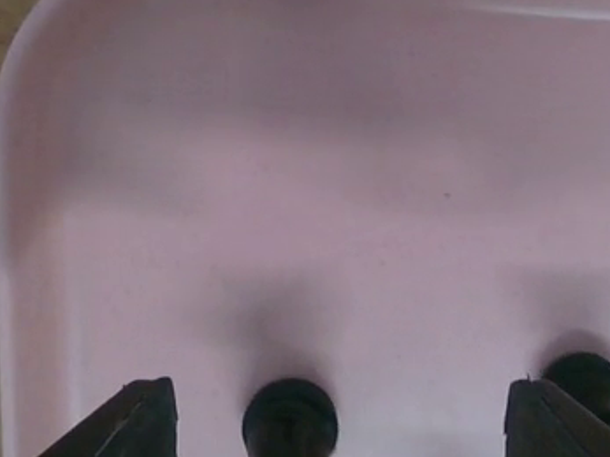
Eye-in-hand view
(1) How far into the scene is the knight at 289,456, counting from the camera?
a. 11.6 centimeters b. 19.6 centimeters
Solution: a.
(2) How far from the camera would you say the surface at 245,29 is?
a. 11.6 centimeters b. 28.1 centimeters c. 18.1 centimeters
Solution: a.
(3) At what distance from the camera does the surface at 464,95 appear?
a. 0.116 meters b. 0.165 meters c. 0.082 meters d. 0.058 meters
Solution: a.
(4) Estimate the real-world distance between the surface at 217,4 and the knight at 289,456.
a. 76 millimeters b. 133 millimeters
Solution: a.
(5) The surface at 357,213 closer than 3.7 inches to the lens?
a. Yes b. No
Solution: b.
